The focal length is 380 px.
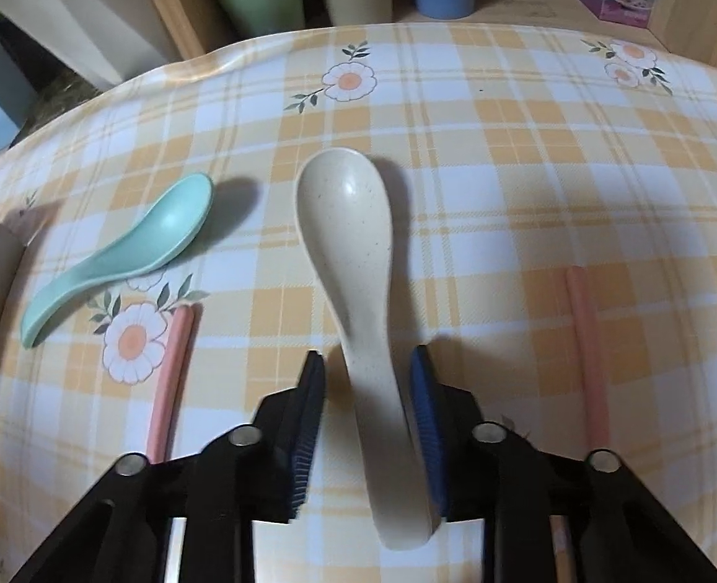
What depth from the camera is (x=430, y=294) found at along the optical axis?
0.453 feet

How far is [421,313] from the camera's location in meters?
0.136

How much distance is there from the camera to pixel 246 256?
156mm

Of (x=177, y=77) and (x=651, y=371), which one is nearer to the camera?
(x=651, y=371)

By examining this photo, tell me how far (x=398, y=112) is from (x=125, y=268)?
0.154 m

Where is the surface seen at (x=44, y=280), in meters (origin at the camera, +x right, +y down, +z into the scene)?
(-0.190, -0.004, 0.174)

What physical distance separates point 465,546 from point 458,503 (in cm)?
5.2

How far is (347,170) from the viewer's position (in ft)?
0.480

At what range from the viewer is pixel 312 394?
10.3 centimetres

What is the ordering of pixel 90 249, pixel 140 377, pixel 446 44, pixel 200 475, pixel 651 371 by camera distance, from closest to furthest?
pixel 200 475
pixel 651 371
pixel 140 377
pixel 90 249
pixel 446 44

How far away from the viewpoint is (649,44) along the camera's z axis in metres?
0.223

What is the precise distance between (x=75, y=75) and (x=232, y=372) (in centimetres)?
53.7

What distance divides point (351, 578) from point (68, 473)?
135mm

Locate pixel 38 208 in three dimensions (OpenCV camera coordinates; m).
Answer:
(-0.239, -0.057, 0.205)

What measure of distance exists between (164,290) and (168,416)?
57 mm

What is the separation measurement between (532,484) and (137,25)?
339 millimetres

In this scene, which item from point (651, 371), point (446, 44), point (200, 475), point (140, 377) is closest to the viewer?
point (200, 475)

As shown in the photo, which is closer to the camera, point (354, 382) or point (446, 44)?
point (354, 382)

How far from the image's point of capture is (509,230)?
14.4cm

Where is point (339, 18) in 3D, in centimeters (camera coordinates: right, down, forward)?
(-1.6, -21.3, 24.5)

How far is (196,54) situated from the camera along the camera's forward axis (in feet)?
0.693

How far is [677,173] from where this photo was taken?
0.466 feet

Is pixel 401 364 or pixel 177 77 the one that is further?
pixel 177 77
